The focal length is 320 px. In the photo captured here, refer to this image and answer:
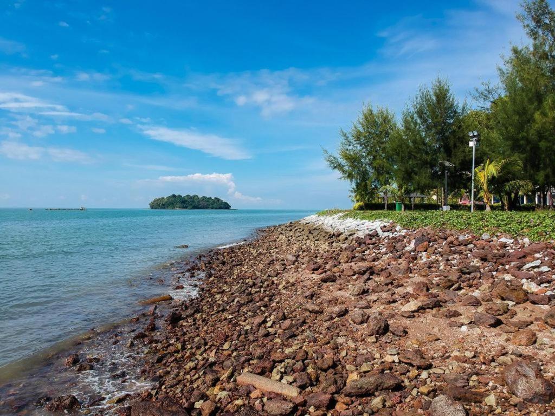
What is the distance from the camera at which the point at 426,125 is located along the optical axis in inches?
1094

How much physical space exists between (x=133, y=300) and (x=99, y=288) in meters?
2.91

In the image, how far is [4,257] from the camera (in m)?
22.8

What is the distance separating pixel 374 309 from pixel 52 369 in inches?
284

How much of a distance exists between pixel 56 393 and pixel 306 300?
582cm

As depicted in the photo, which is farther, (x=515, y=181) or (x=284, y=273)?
(x=515, y=181)

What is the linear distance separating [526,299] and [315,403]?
16.6 ft

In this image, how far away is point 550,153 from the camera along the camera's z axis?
802 inches

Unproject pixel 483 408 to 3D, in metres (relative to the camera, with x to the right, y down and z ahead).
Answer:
(2.53, 2.47, 3.93)

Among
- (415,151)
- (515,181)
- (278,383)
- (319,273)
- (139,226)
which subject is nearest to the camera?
(278,383)

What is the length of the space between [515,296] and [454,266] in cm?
256

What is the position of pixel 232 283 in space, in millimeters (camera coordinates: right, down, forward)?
(-1822, 3081, 13023)

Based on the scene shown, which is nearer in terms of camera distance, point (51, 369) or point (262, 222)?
point (51, 369)

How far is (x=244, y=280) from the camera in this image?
12.9 meters

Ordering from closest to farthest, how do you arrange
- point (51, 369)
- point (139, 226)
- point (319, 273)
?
1. point (51, 369)
2. point (319, 273)
3. point (139, 226)

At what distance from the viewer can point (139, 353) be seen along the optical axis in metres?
7.35

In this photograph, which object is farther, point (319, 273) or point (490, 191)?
point (490, 191)

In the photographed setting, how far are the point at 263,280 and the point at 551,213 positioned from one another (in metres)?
12.8

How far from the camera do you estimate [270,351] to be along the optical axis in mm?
6211

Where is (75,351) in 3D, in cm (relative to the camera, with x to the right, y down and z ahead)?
(-488, 347, 771)

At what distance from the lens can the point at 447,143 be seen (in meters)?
27.4

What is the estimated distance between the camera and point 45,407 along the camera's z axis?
5.57m

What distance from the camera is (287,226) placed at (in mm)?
37406
